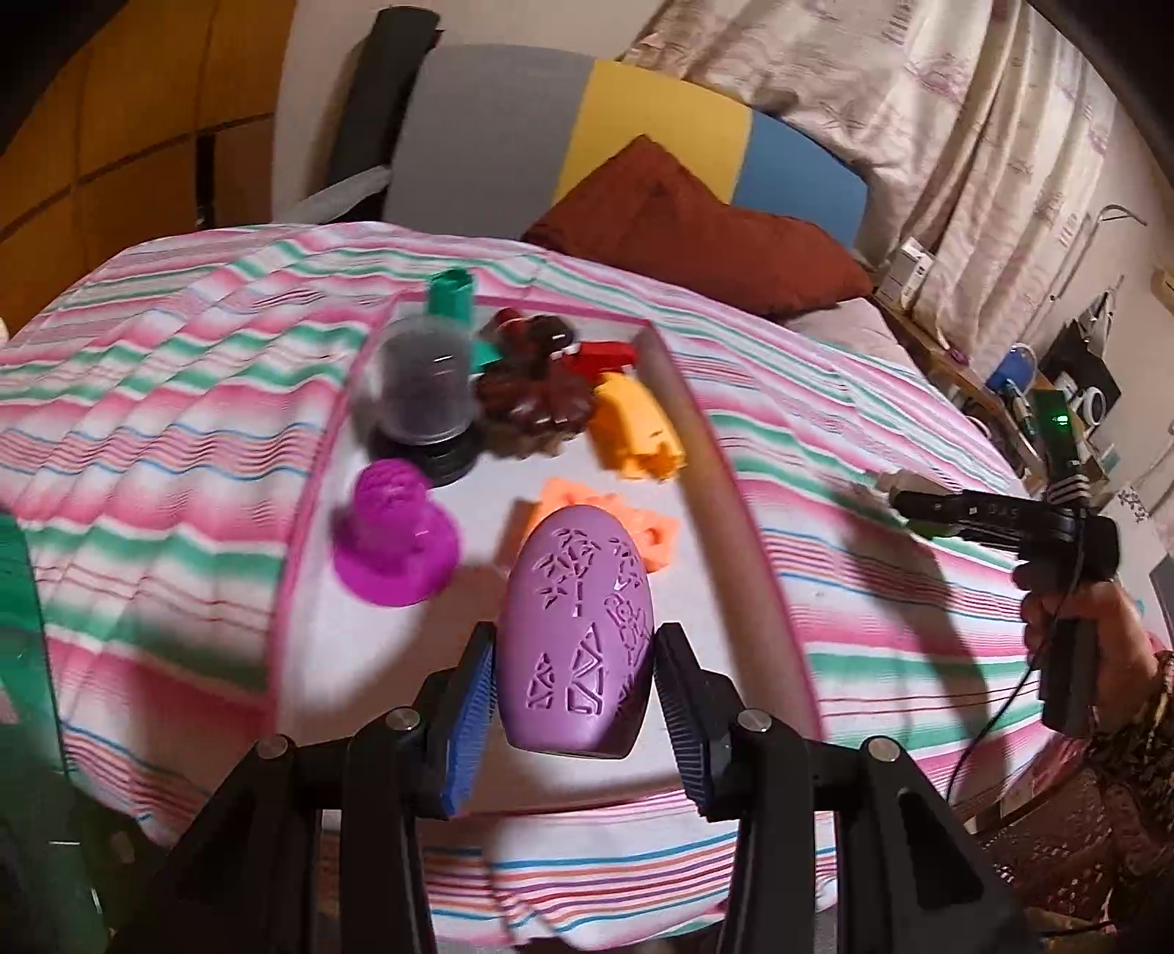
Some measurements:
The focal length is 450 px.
Q1. Check whether the yellow block @ (635, 426) measures more than 0.02 m from side to side. Answer yes or no.
A1. Yes.

Q2. The yellow block @ (635, 426), length end to end? Answer in a sentence.
A2. The true length of the yellow block @ (635, 426), not its pixel size, is 0.067 m.

Q3. Between the rust-red pillow @ (698, 228) and the yellow block @ (635, 426), which is further from where the shot was taken? Answer in a sentence.
A3. Of the pair the yellow block @ (635, 426) and the rust-red pillow @ (698, 228), the one farther out is the rust-red pillow.

Q4. What's the straight distance from the orange block @ (646, 529) over to the pink-rimmed tray @ (683, 412)? Answer in a sentence.
A4. The orange block @ (646, 529) and the pink-rimmed tray @ (683, 412) are 0.102 m apart.

